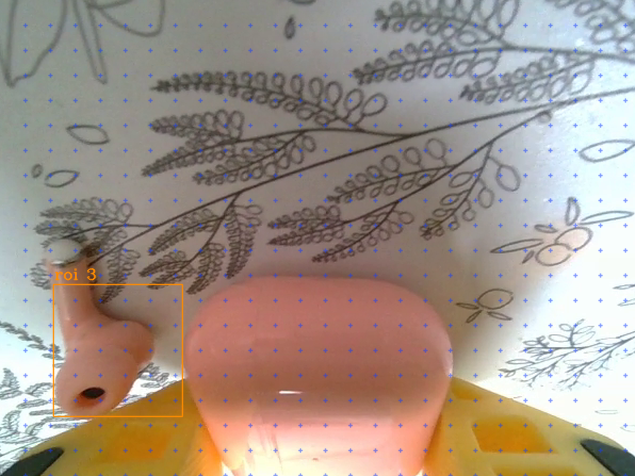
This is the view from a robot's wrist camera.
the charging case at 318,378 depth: 5.8 cm
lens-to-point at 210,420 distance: 6.6 cm
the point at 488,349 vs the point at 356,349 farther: the point at 488,349
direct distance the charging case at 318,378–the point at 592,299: 5.2 cm
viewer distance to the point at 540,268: 7.0 cm
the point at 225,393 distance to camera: 6.1 cm
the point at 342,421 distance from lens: 6.1 cm
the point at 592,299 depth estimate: 7.4 cm
